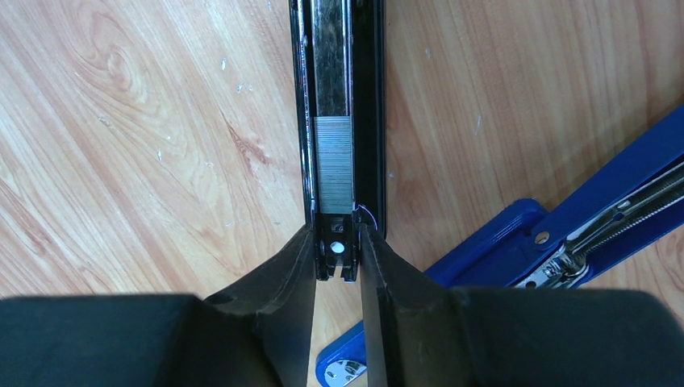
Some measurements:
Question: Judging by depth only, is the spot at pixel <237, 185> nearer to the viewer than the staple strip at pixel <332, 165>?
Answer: No.

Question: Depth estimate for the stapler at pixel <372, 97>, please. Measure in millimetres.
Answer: 122 millimetres.

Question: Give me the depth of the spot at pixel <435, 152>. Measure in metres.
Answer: 0.142 metres.

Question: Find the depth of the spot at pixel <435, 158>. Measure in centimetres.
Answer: 14.3 centimetres.

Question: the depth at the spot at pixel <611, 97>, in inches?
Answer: 4.9 inches.

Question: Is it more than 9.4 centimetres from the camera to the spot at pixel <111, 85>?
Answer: Yes.

